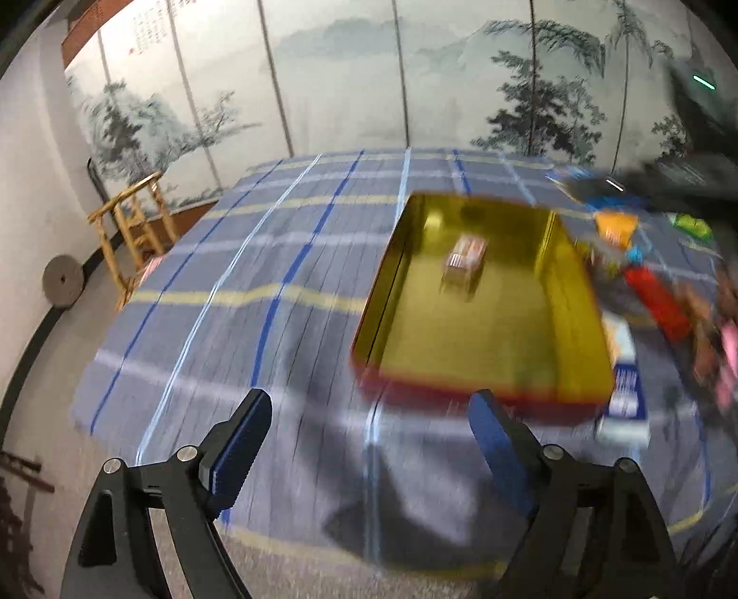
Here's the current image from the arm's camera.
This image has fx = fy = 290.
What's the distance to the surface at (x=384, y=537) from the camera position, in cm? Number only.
12.9
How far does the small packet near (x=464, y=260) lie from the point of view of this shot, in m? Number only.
0.261
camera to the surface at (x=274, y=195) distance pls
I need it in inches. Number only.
19.4
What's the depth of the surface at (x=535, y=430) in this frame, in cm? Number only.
16.4
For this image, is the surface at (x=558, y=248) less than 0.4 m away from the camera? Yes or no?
yes
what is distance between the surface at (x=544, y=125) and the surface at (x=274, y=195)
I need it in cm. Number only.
105.8
